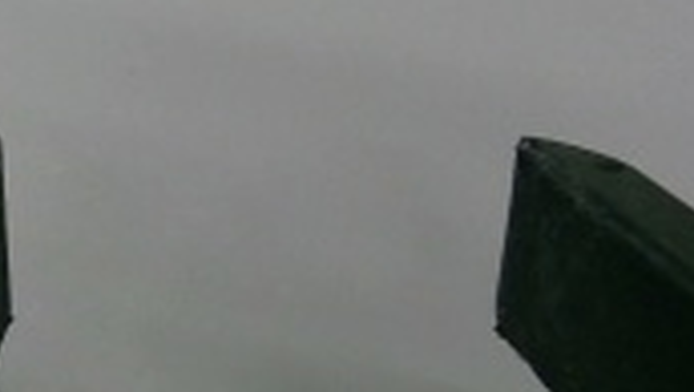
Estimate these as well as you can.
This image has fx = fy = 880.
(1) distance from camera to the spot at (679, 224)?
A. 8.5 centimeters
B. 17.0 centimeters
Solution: A. 8.5 centimeters
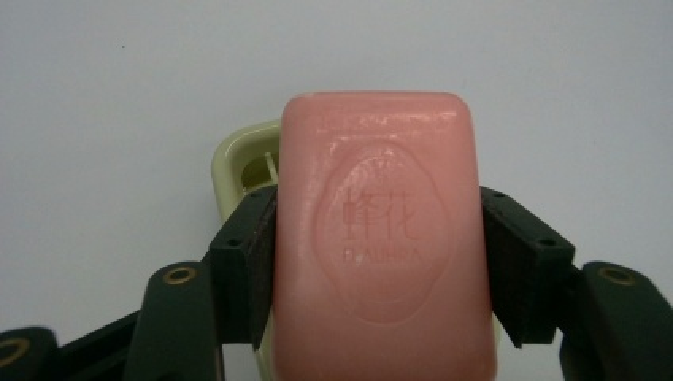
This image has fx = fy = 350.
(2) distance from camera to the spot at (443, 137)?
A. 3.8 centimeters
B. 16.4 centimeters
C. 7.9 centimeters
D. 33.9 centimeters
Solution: C. 7.9 centimeters
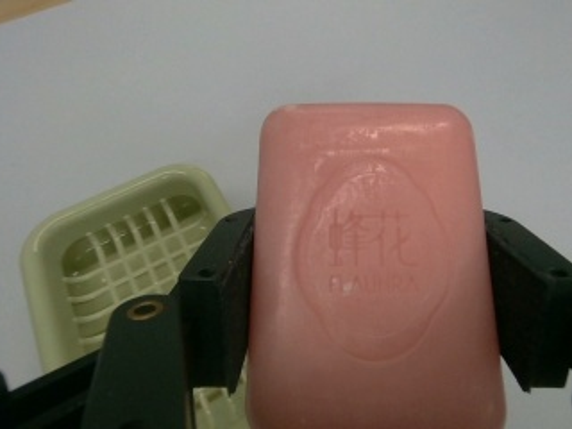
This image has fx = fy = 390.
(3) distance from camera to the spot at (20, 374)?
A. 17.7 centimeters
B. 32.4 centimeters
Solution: A. 17.7 centimeters
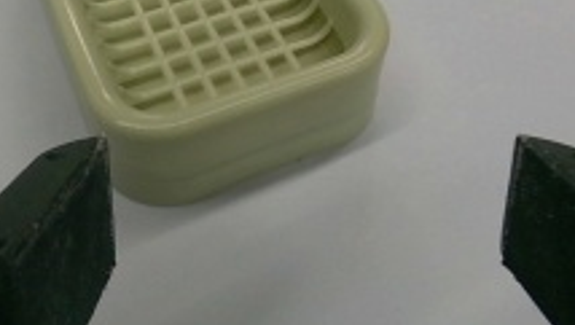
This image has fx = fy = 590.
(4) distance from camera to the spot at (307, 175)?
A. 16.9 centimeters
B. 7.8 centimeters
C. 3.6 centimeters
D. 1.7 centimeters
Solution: A. 16.9 centimeters
